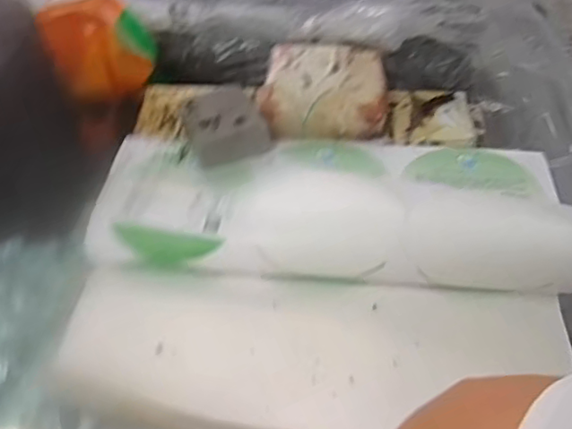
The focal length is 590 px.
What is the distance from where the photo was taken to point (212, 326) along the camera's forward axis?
57.8 centimetres

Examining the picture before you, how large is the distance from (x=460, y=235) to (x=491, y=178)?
0.344 feet

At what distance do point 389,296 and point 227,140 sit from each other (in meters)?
0.240

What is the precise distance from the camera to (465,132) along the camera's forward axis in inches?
27.74

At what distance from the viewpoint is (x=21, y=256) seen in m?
0.633

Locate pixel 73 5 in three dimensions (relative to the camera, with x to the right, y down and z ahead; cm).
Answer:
(-26.7, -26.2, 74.2)

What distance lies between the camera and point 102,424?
541 mm

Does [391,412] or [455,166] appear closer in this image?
[391,412]

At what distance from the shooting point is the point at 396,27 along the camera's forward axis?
2.358 feet

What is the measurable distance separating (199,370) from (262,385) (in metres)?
0.061

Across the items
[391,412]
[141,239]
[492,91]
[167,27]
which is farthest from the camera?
[492,91]

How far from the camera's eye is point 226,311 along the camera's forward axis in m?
0.584

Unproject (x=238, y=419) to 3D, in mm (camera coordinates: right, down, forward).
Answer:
(-43, 186, 541)

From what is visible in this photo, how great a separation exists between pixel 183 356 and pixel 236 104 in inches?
11.47

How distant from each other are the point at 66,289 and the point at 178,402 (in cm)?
16.6

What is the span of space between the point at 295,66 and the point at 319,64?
0.030 m

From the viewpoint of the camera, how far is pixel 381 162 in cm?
66.6

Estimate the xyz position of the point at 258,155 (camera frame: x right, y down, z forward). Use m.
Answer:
(-0.031, -0.067, 0.668)

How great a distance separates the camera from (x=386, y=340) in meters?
0.568

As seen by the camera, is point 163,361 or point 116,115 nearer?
point 163,361

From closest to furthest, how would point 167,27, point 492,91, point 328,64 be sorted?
point 328,64
point 167,27
point 492,91

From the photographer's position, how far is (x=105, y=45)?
0.751 metres

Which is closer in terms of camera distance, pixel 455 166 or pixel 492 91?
pixel 455 166
